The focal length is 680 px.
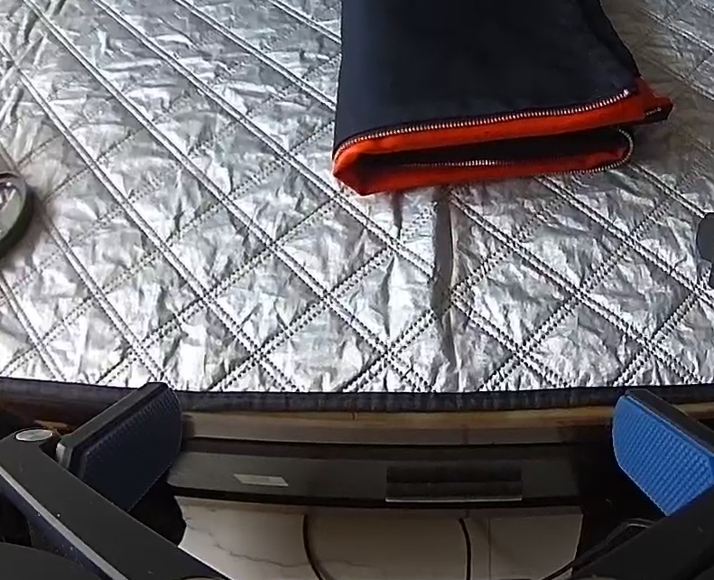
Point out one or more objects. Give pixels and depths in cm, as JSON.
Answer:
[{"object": "silver quilted mattress cover", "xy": [188, 105], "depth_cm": 46.3}, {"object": "folded navy jacket", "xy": [467, 32], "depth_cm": 40.7}]

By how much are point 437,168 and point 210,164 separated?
15.0 cm

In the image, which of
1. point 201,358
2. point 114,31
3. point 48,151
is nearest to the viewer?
point 201,358

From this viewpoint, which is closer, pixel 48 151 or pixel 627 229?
pixel 627 229

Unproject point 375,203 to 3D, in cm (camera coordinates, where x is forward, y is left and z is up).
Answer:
(40.1, -1.1, 5.1)

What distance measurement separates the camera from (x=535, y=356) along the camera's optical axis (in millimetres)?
344

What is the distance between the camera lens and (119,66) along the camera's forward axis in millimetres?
498

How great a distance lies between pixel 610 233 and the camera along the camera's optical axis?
1.227 feet

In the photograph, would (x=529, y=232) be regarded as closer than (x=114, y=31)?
Yes

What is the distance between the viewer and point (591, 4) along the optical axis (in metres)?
0.437

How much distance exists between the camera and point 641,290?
1.161 ft

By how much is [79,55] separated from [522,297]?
0.413 metres

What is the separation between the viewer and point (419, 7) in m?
0.424

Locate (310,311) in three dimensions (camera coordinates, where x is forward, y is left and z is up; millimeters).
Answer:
(373, 26, -12)

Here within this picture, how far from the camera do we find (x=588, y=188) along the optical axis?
39.1cm

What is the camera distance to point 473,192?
0.399 meters

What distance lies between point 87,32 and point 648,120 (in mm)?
461

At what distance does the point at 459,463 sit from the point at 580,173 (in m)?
0.222
